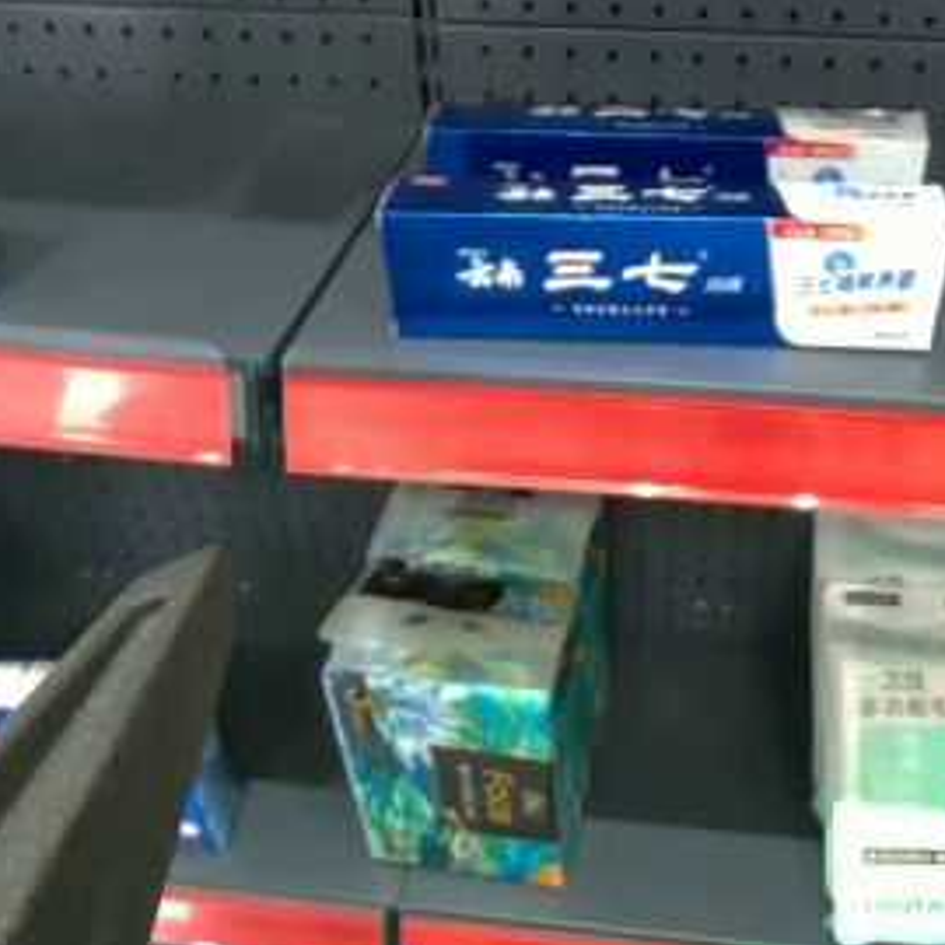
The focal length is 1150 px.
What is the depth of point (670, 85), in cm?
65.4
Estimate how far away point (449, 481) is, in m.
0.473
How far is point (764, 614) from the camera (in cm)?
91.4
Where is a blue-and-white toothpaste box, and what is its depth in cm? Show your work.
Location: (491, 141)
Opposite edges: (428, 139), (925, 149)
Size in pixels = sqrt((925 - 428)^2 + (149 - 139)^2) = 497 px
True size ≈ 22.5 cm
Depth = focal length * true size / size in pixels = 1150 * 22.5 / 497 = 52.1 cm
